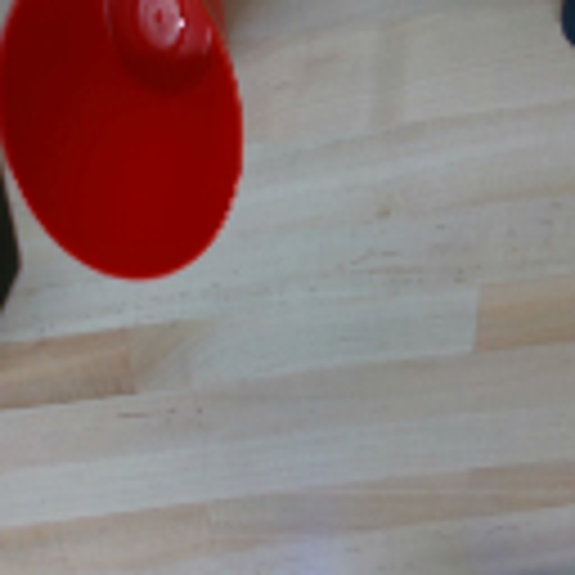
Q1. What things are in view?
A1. A red cup-like object, a pale wooden surface, a black object at the left edge and a dark blue object at the top right corner.

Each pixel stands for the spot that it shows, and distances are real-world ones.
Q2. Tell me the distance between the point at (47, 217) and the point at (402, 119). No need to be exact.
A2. about 160 mm

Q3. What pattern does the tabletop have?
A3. It has wood grain in joined strips of lighter and darker tan.

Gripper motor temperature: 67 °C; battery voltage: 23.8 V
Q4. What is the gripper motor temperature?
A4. The gripper motor temperature is 67 °C.

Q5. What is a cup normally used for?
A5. A cup is normally used for holding drinks.

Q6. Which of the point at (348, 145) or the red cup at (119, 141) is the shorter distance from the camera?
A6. the red cup at (119, 141)

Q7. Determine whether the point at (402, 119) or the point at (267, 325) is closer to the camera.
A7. the point at (402, 119)

